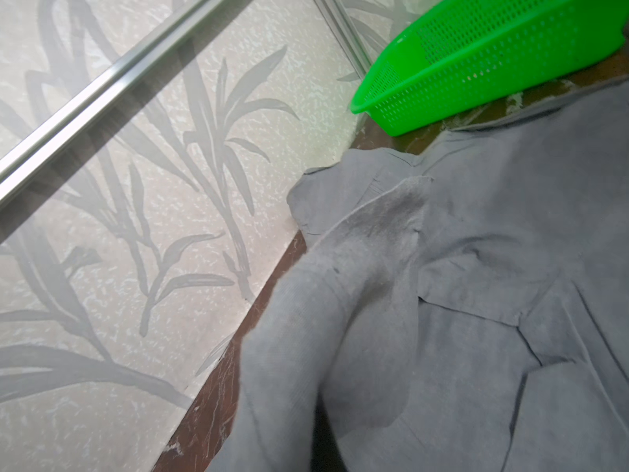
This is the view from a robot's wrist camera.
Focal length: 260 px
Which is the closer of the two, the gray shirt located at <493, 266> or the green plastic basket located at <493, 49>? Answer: The closer one is the gray shirt.
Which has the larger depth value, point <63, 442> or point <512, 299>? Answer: I think point <63, 442>.
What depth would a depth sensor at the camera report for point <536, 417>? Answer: Roughly 18.0 cm from the viewpoint.
